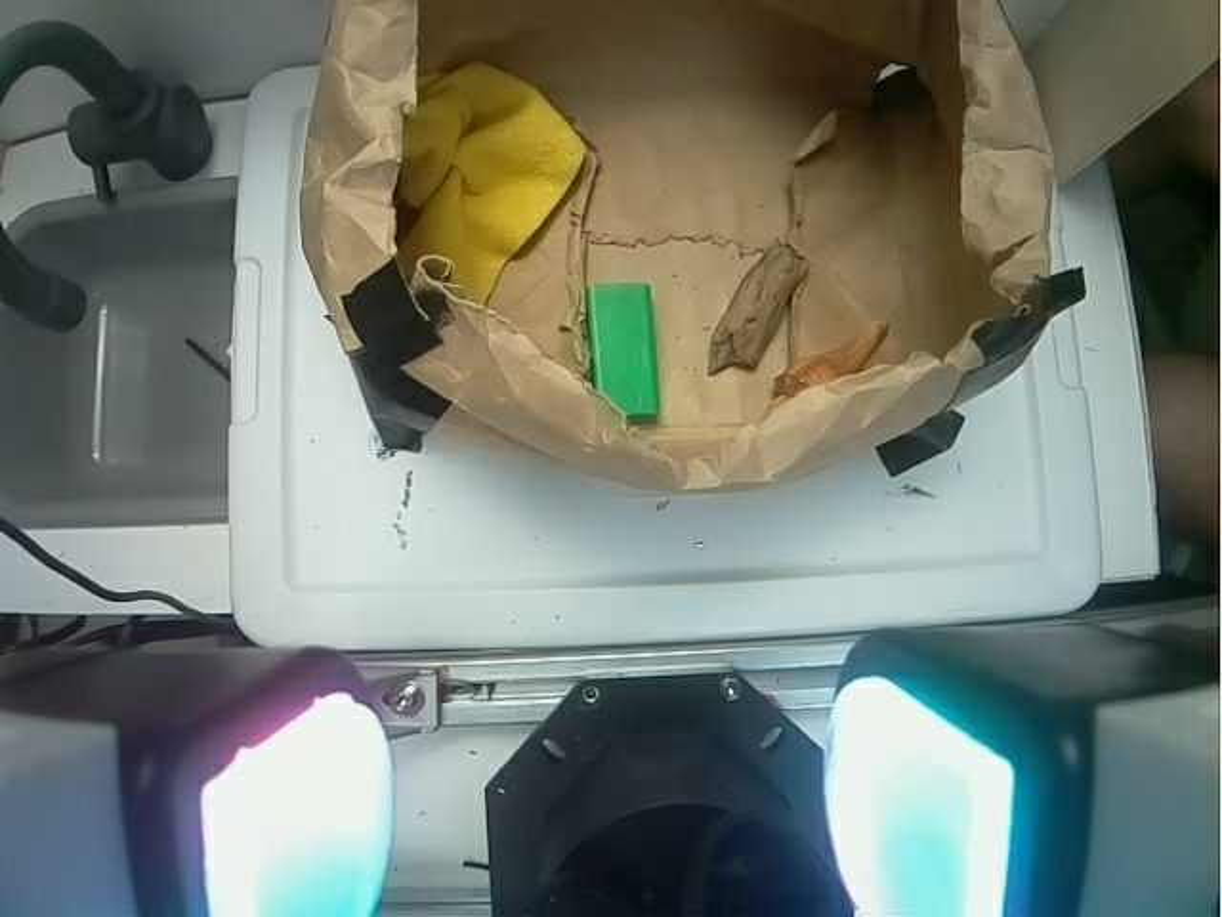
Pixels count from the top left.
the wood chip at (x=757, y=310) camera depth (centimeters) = 28
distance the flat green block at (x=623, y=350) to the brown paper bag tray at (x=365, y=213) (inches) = 5
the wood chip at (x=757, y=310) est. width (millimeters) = 23
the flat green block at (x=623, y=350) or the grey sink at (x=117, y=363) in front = flat green block
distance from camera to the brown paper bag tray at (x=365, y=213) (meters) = 0.18
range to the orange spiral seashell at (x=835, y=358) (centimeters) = 28
